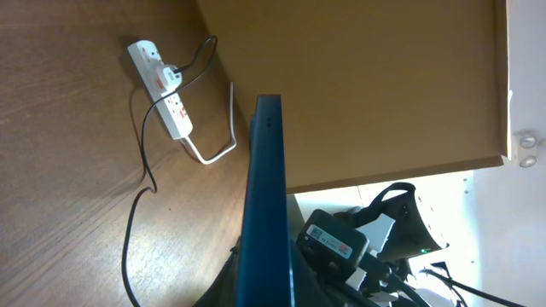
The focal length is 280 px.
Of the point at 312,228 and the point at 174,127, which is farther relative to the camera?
the point at 174,127

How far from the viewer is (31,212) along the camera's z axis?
1.069 feet

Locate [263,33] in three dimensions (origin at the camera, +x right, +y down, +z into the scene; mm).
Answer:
(-31, -372, 851)

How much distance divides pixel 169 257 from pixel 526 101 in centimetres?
283.9

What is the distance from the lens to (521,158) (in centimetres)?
238.0

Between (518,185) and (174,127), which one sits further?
(518,185)

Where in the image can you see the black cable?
(147, 168)

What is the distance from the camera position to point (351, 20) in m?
0.78

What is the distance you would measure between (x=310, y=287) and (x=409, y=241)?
0.21 m

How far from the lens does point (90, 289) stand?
0.37m

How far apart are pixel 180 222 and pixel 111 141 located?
210 mm

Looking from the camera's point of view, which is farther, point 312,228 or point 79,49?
point 79,49

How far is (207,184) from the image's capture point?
0.69 metres

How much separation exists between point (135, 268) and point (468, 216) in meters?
3.16

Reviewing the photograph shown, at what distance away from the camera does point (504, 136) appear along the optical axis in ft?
2.65

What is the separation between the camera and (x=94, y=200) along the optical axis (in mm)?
402

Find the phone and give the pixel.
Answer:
(266, 196)

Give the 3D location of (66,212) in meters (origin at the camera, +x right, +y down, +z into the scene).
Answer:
(-0.273, 0.077, 0.361)

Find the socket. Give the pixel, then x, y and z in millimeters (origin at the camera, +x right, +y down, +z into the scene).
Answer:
[162,89], at (-216, -125, 538)

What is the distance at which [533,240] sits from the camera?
2624mm
